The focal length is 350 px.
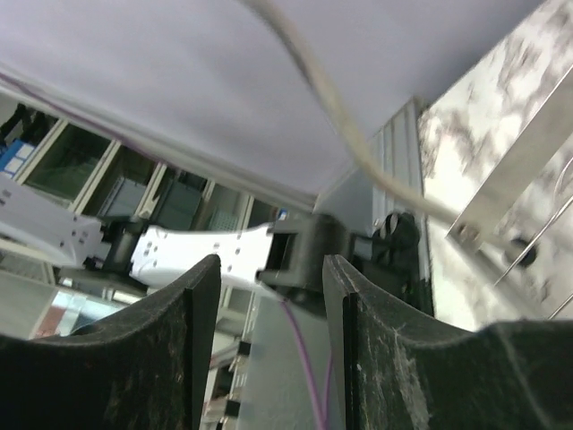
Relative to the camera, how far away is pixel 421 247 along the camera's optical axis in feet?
1.22

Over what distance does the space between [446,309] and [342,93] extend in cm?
33.6

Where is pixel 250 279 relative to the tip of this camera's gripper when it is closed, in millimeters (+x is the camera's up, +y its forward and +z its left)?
(-40, 175, 28)

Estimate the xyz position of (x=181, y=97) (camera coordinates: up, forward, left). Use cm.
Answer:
(18.9, 55.5, 16.9)

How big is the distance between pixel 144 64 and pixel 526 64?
481 mm

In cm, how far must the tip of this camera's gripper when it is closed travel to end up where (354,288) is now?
5.4

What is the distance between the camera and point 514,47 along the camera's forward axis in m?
0.35

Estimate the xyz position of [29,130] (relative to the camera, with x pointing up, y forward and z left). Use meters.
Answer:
(0.497, 2.007, 1.494)

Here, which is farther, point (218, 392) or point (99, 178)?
point (99, 178)

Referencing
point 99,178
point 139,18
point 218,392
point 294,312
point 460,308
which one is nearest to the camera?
point 460,308

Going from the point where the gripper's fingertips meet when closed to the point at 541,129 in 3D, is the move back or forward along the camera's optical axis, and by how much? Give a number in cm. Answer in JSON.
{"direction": "forward", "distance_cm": 6.4}

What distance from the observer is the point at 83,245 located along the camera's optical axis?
430mm

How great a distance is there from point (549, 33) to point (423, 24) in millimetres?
137

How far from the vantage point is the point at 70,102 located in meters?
0.58

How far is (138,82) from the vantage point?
0.54 meters

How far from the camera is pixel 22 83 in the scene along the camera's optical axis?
567mm

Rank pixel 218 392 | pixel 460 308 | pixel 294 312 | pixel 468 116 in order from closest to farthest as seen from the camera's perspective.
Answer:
pixel 460 308, pixel 468 116, pixel 294 312, pixel 218 392

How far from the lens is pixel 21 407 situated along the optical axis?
0.04 meters

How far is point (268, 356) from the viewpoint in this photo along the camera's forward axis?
2.109 ft

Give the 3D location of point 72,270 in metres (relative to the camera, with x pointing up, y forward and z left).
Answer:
(-0.069, 0.443, 0.275)

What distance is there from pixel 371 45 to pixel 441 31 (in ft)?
0.28

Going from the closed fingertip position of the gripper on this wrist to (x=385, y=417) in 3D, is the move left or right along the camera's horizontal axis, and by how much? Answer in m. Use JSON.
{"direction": "right", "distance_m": 0.026}

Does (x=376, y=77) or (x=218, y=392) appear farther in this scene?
(x=218, y=392)

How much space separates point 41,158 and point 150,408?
2.31 metres

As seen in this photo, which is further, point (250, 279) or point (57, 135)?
point (57, 135)

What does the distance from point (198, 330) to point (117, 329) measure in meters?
0.04

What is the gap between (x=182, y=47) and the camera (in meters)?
0.48
